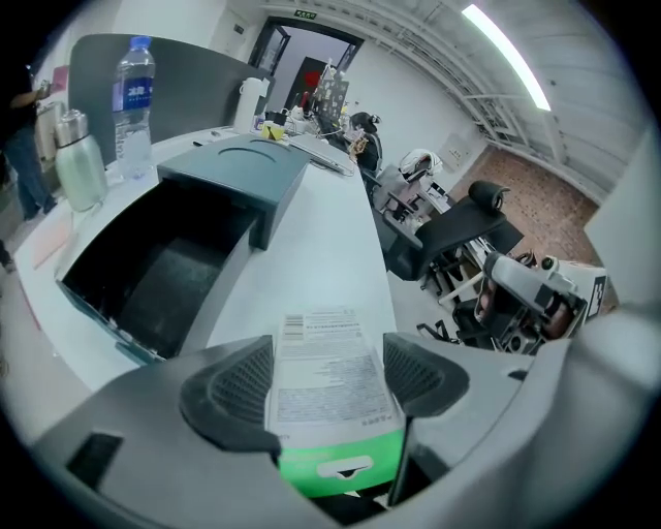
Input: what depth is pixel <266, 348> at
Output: Around 77 millimetres.
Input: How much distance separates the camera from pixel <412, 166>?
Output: Around 1301 millimetres.
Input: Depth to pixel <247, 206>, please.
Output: Around 139 millimetres.
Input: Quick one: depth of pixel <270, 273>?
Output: Around 169 millimetres.
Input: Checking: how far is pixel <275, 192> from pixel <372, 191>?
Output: Around 1594 millimetres.
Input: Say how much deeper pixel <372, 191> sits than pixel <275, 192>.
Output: Around 1358 millimetres.
